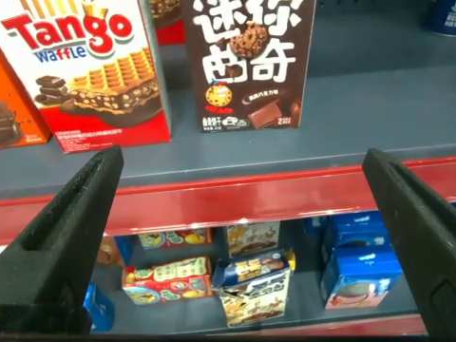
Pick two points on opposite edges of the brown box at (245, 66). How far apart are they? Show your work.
Actual size: about 9.0 cm
Opposite edges: (190, 66), (308, 66)
Size in pixels = 308 - 190 = 118 px
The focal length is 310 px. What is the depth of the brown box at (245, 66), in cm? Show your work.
Depth = focal length * actual size / size in pixels = 310 * 9.0 / 118 = 23.6 cm
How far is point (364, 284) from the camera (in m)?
0.50
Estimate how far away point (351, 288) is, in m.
0.51
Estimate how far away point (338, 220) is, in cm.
54.6
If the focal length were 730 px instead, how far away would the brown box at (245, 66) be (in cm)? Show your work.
Depth = focal length * actual size / size in pixels = 730 * 9.0 / 118 = 55.7 cm
